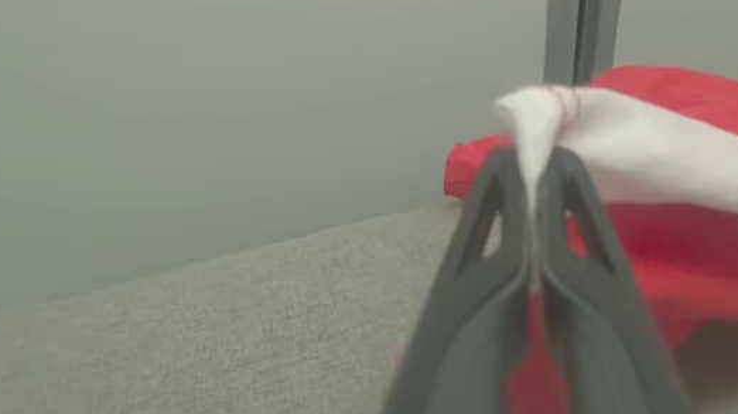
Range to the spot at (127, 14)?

About 48.2 cm.

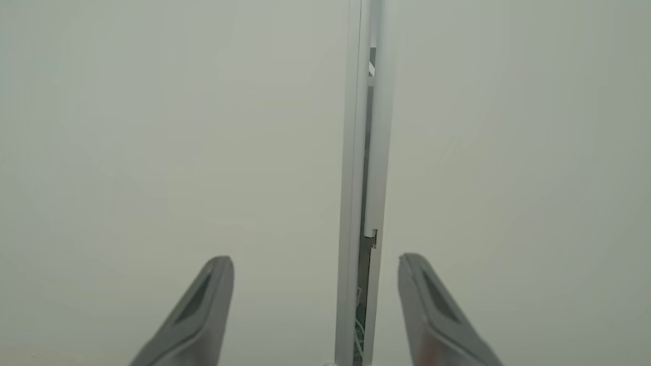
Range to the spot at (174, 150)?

About 75.5 cm.

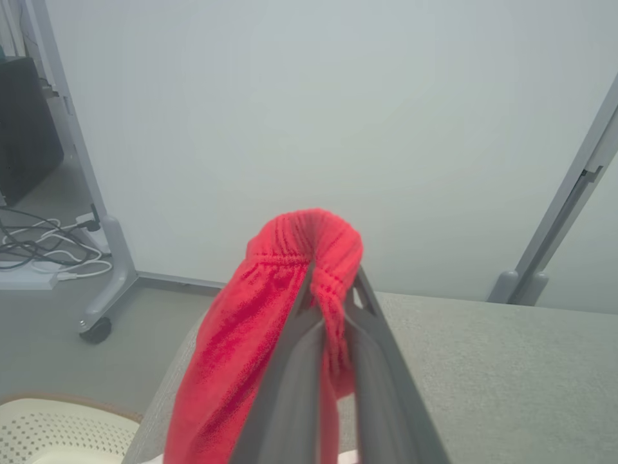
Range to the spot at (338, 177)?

About 62.8 cm.

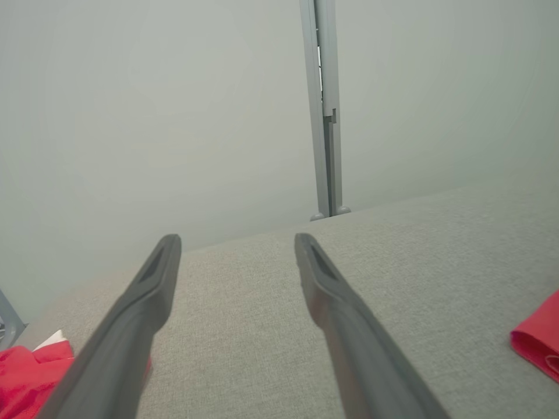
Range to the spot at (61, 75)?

About 54.3 cm.

